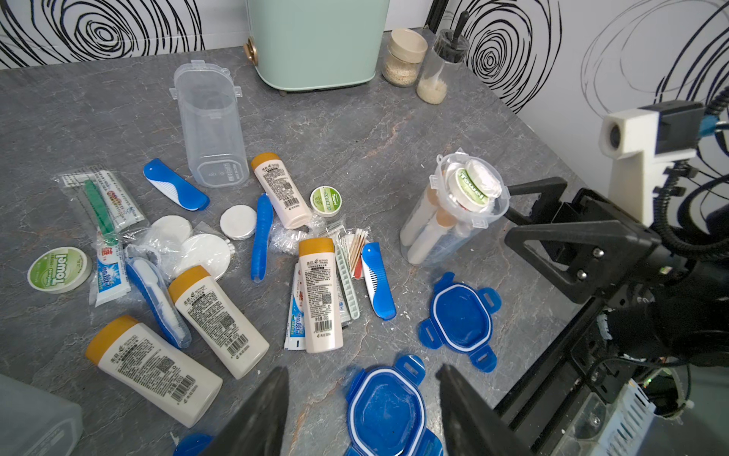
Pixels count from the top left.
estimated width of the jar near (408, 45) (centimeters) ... 7.5
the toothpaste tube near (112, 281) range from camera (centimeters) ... 25.4
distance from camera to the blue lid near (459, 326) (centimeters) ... 33.5
